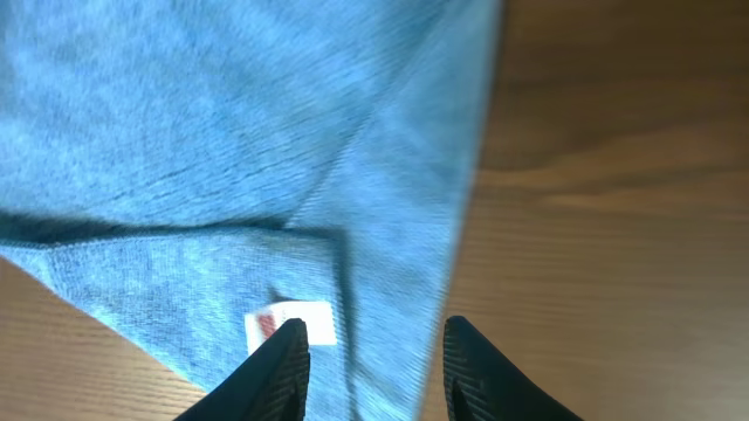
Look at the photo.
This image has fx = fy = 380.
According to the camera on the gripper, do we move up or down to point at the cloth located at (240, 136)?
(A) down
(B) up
B

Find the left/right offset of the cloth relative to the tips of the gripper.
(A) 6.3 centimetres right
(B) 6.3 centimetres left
B

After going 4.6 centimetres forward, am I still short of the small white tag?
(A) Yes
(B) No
A

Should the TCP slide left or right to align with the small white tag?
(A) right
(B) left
B

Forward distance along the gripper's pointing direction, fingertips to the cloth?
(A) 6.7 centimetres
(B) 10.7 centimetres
B

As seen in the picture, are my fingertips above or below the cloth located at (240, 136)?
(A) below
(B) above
A

